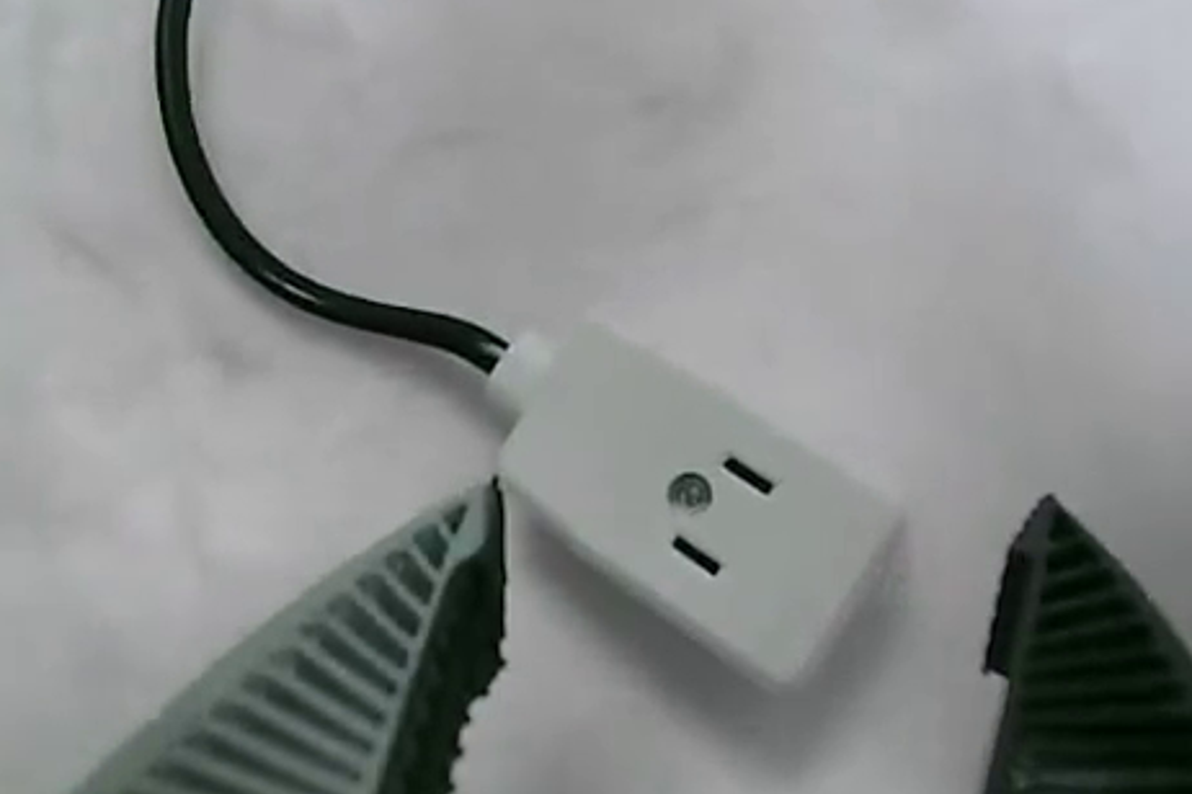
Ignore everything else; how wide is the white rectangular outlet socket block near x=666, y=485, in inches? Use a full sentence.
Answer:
A gripper closing on the white rectangular outlet socket block near x=666, y=485 needs an opening of about 1.0 inches.
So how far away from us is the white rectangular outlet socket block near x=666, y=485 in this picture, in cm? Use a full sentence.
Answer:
Seen from the camera, the white rectangular outlet socket block near x=666, y=485 lies at a depth of 13.4 centimeters.
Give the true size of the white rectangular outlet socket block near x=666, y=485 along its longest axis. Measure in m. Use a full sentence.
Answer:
The longest visible dimension of the white rectangular outlet socket block near x=666, y=485 is 0.051 meters.
